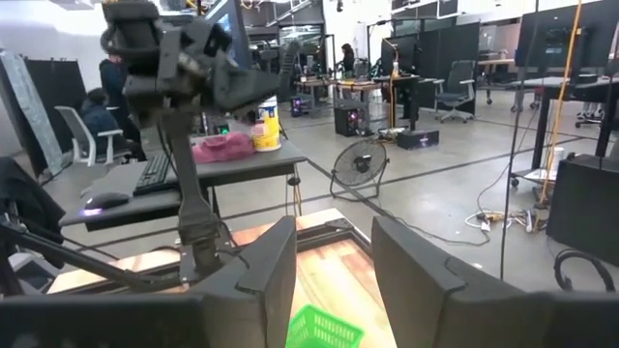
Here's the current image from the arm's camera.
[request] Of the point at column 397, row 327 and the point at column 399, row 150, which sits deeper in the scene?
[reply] The point at column 399, row 150.
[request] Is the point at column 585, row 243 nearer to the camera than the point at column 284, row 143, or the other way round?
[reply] The point at column 284, row 143.
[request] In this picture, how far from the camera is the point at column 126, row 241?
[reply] Roughly 8.6 ft.
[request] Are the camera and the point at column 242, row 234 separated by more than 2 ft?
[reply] Yep.
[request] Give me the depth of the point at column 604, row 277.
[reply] Roughly 5.2 ft.
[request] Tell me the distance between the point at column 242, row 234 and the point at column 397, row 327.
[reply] Roughly 2.8 ft.
